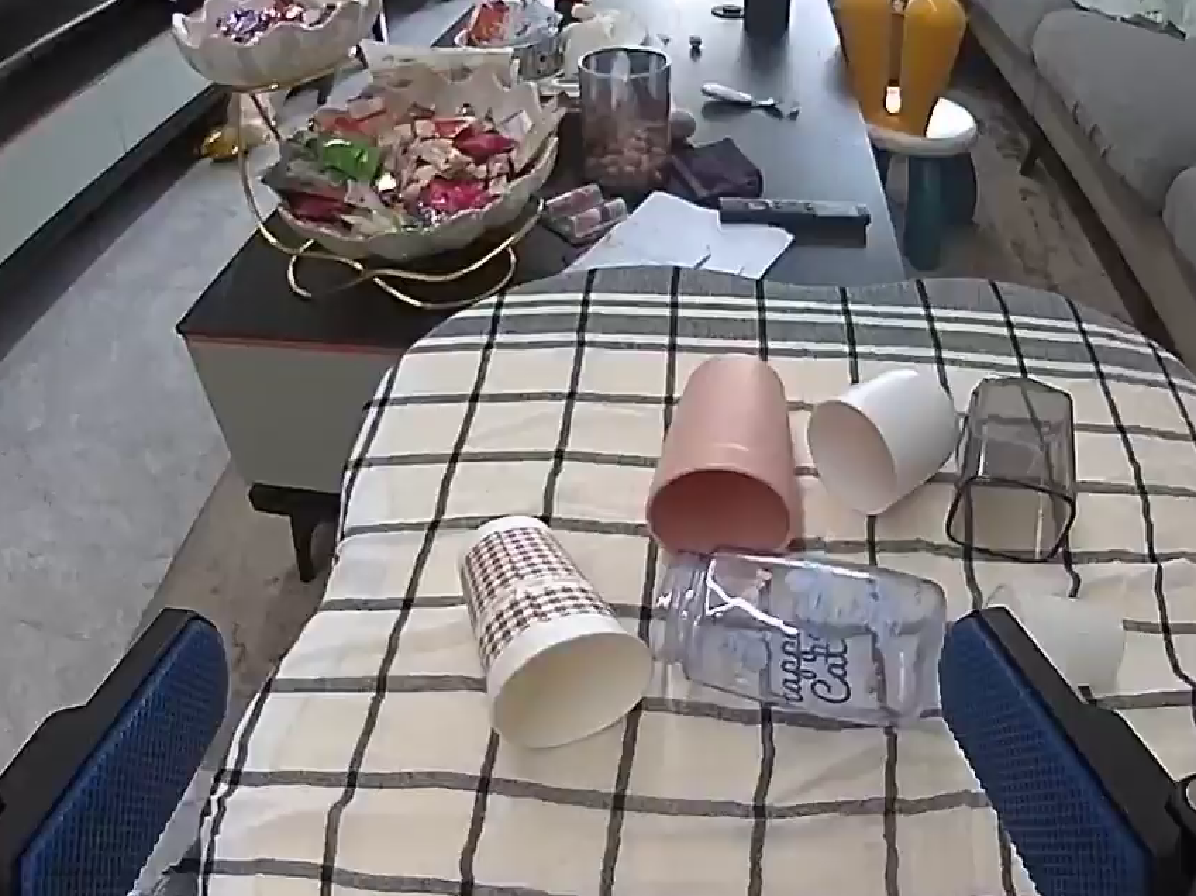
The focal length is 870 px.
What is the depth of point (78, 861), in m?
0.06
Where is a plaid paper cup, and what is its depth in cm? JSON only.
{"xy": [545, 627], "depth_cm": 33.8}
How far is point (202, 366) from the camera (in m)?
0.80
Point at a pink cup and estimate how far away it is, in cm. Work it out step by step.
Position in the image: (724, 458)
Edge pixels: (662, 455), (793, 455)
Span in the image = 793 − 662 = 131 px
Physical span ≈ 6.5 cm
Distance = focal length × physical span / span in the image = 870 × 6.5 / 131 = 43.2 cm
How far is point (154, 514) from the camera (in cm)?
113.8
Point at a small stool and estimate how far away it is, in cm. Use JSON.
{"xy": [933, 162], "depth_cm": 143.0}
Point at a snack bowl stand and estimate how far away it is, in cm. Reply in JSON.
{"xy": [412, 183], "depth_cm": 77.7}
